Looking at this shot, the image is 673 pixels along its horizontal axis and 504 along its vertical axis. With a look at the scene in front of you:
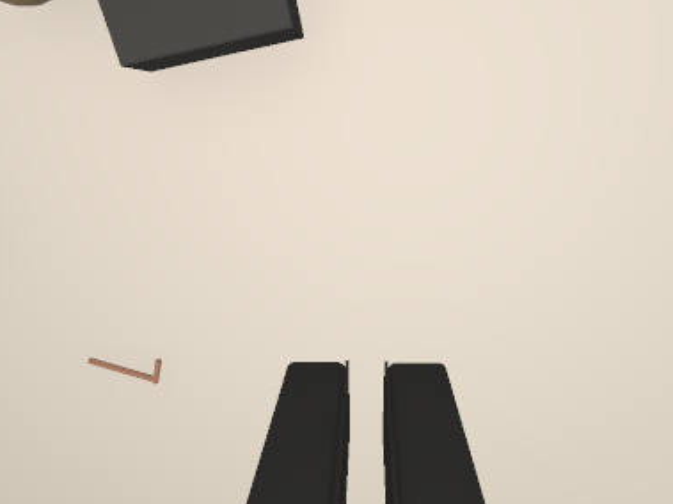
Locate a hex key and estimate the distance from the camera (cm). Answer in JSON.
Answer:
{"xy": [130, 371], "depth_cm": 26.7}

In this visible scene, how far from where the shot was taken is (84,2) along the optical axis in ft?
0.656

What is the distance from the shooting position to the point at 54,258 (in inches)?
9.80

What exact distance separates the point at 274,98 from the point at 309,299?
0.111m

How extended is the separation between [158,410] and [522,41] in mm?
308

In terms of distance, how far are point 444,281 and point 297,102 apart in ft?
0.407

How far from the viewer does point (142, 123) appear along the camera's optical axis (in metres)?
0.215

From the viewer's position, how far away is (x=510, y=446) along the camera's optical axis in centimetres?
25.3

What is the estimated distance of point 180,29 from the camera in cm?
17.4

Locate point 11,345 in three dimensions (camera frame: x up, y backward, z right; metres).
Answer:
(-0.061, -0.275, -0.210)

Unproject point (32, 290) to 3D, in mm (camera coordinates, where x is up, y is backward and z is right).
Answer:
(-24, -258, -185)

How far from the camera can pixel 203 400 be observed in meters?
0.271

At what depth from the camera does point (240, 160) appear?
21.5 cm

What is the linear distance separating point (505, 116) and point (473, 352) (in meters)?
0.135

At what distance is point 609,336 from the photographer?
0.220 meters
